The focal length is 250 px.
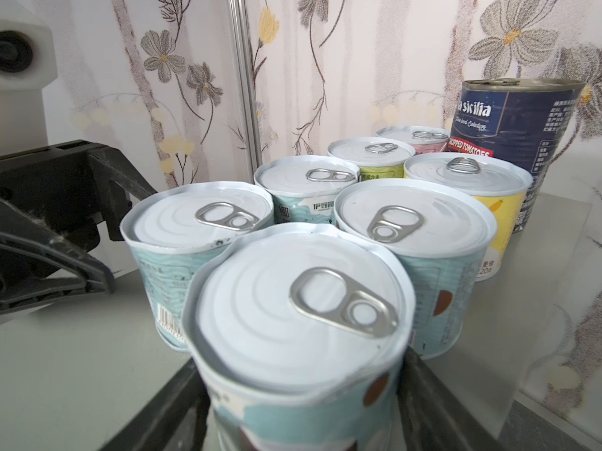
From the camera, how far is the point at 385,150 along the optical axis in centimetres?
22.0

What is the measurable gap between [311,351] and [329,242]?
0.047 metres

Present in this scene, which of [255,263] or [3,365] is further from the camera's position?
[3,365]

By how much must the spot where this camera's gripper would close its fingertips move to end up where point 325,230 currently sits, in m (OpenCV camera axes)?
(0.011, -0.045, 0.016)

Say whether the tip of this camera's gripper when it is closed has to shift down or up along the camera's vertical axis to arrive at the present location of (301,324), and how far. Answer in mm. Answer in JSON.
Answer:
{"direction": "up", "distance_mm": 21}

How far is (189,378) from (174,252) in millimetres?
47

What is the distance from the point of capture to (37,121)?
157mm

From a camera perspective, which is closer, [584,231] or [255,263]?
[255,263]

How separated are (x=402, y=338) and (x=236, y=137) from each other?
799mm

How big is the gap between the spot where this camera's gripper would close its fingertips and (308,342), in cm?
3.3

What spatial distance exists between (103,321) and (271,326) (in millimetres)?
140

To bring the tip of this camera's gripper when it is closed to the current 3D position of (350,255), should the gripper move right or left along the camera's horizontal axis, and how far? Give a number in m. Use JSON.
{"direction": "right", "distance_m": 0.019}

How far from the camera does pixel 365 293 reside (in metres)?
0.081

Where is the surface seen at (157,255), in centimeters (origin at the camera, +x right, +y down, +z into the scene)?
(-6.0, 1.2, 10.8)

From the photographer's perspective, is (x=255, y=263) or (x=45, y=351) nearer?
(x=255, y=263)

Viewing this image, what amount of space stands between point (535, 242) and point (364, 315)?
21.5 centimetres

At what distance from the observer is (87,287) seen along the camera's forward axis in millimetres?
134

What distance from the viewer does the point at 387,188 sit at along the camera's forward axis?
0.151m

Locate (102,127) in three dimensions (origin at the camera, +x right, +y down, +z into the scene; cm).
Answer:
(-44.1, -20.6, 56.2)

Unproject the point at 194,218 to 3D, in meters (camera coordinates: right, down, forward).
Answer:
(-0.054, -0.003, 0.129)

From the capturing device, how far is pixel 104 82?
1.765 feet

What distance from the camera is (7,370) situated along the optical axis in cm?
13.2

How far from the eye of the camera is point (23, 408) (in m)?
0.117

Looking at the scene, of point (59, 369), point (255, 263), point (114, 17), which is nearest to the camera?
point (255, 263)

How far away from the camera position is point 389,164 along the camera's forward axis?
0.192 m

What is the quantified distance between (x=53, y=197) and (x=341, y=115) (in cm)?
51.8

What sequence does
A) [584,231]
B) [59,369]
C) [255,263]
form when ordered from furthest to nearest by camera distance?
[584,231], [59,369], [255,263]
